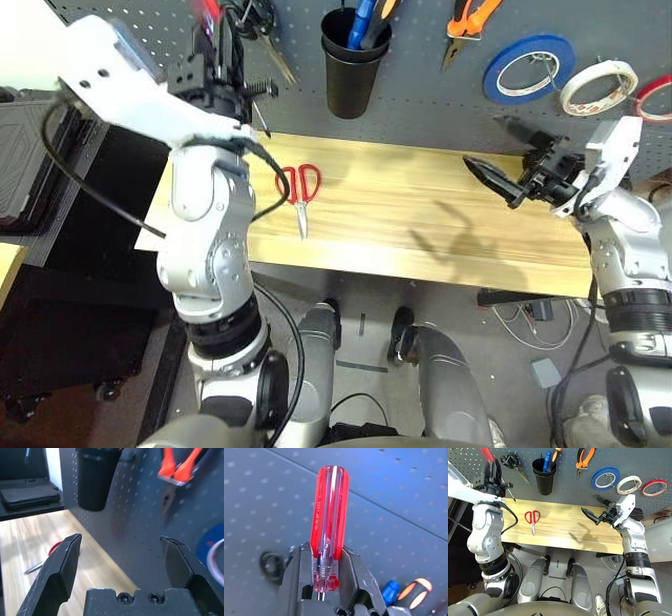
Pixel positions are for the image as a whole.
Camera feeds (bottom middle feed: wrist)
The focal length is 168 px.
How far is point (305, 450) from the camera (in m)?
0.214
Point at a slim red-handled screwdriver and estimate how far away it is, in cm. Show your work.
Location: (329, 514)
Opposite edges: (321, 592), (334, 466)
Size in the image = sqrt((334 - 321)**2 + (592 - 466)**2) = 127 px
Real size ~ 9.1 cm
Distance from the camera = focal length * real size / size in the image = 168 * 9.1 / 127 = 12.0 cm
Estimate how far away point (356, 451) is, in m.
0.214
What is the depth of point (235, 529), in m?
0.256
